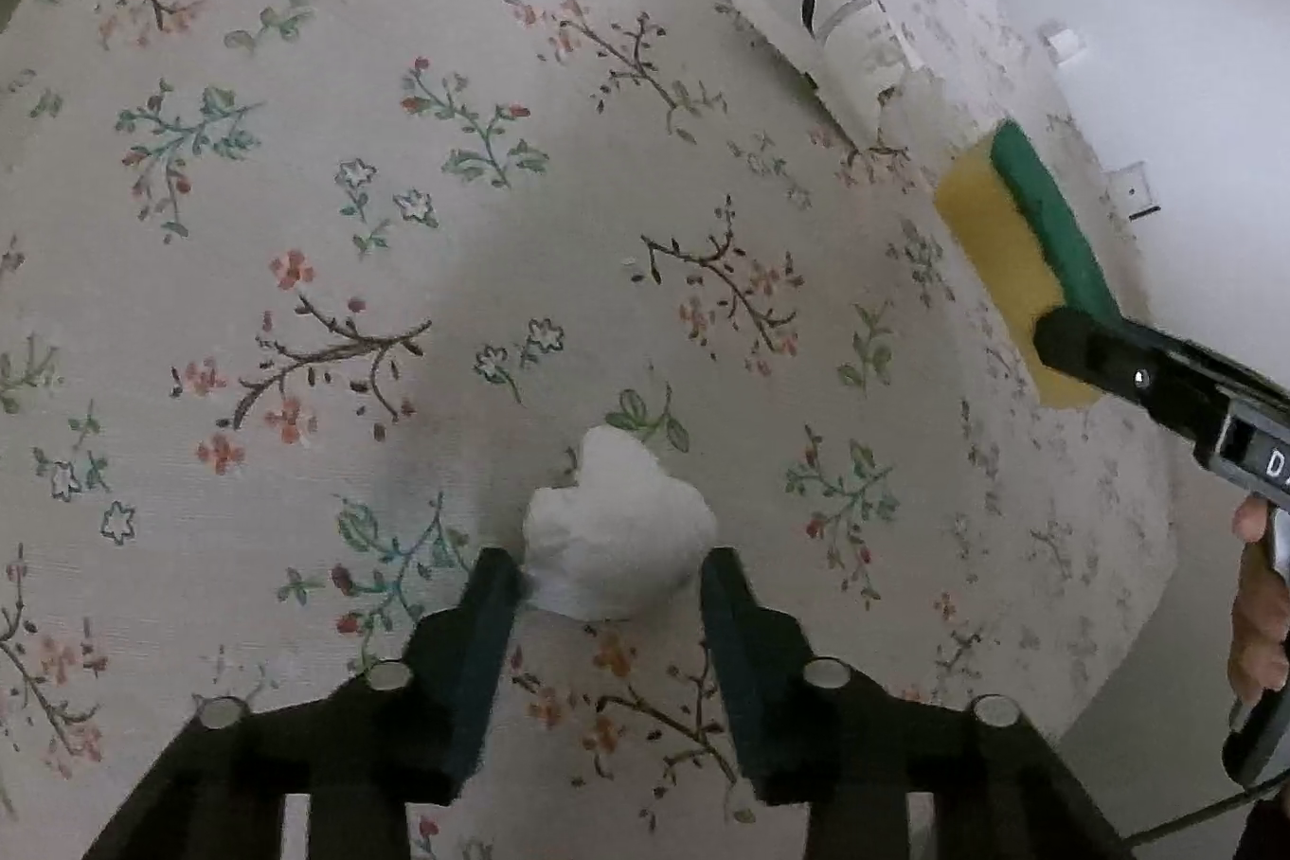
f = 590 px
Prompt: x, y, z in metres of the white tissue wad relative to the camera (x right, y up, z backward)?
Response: [0.000, -0.023, -0.105]

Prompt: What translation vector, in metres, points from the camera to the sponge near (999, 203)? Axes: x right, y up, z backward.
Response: [0.108, 0.060, -0.131]

